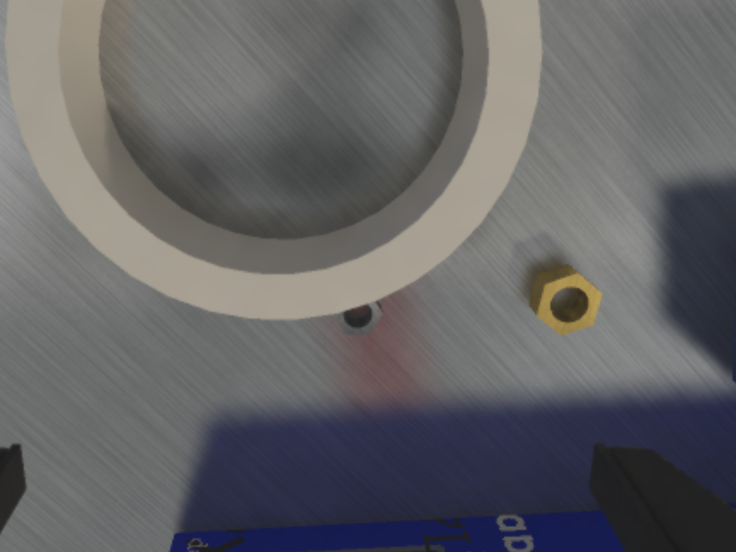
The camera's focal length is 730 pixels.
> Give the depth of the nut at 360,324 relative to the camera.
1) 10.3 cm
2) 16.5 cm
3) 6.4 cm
2
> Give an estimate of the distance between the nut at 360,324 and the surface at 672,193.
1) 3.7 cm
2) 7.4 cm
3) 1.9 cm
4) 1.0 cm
2
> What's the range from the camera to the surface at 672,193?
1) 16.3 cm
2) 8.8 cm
1
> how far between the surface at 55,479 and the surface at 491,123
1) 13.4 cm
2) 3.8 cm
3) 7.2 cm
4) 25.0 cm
1
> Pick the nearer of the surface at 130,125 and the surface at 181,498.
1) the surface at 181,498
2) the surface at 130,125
2
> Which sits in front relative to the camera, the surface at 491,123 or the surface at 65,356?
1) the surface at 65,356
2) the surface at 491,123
2
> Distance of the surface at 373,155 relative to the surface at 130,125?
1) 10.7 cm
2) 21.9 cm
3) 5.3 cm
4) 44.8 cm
3
